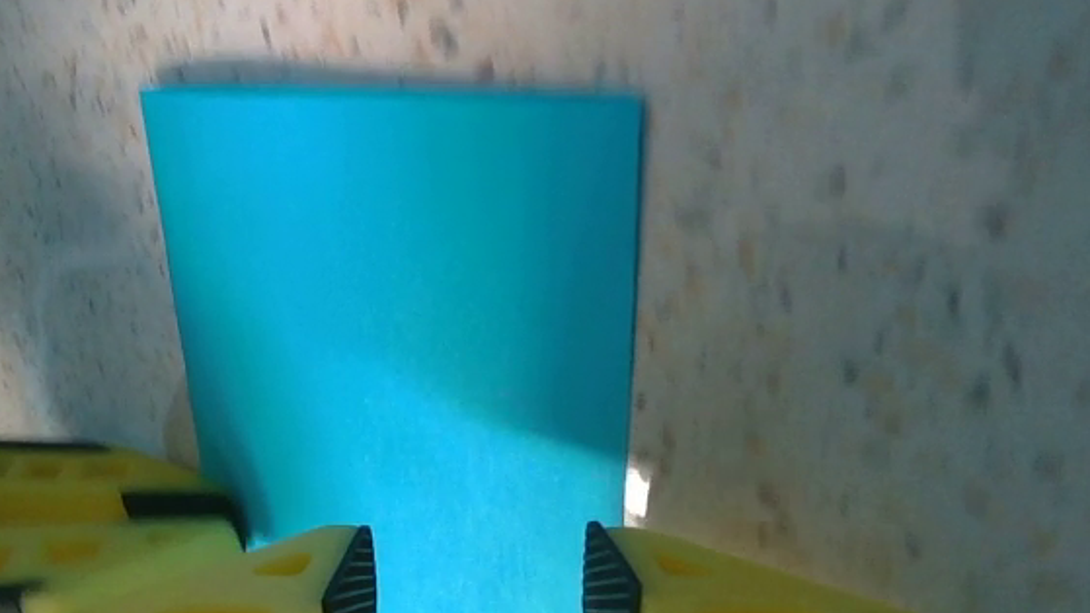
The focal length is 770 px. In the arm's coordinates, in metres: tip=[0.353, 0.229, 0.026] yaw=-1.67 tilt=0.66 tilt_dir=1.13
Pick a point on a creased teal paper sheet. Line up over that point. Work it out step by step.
Creased teal paper sheet: pixel (402, 262)
Where the gripper would land: (553, 502)
Error right in the image ≈ -0.025 m
Error up in the image ≈ 0.031 m
Image right, in the arm's axes = (cos(yaw), sin(yaw)) = (cos(-1.67), sin(-1.67)) = (-0.099, -0.995)
Image up, in the arm's axes = (-sin(yaw), cos(yaw)) = (0.995, -0.099)
Move = error right × image right + error up × image up = -0.025 × (-0.099, -0.995) + 0.031 × (0.995, -0.099) = (0.033, 0.022) m
Goal = tip + move = (0.353, 0.229) + (0.033, 0.022) = (0.386, 0.251) m
Distance to move = √(0.033² + 0.022²) = 0.040 m
Lined up already (within 0.02 m)? 0.040 ≥ 0.02, so no
